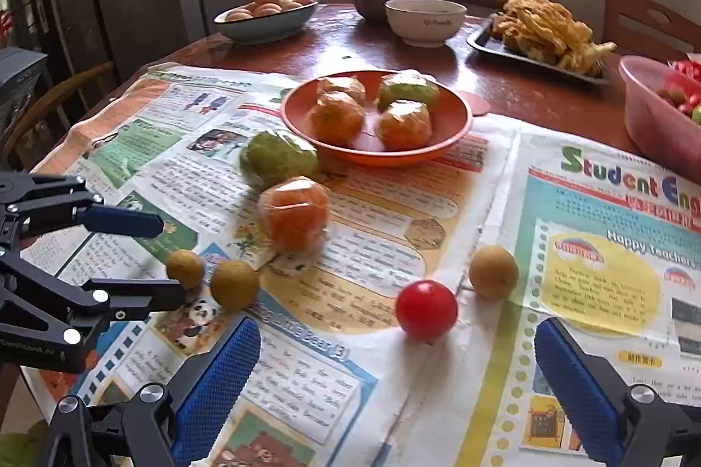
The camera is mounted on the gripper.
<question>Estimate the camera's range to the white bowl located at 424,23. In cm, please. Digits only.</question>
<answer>39</answer>
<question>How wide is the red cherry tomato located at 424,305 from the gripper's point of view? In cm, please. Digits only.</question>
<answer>3</answer>
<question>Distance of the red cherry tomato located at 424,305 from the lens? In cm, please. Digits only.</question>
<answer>15</answer>
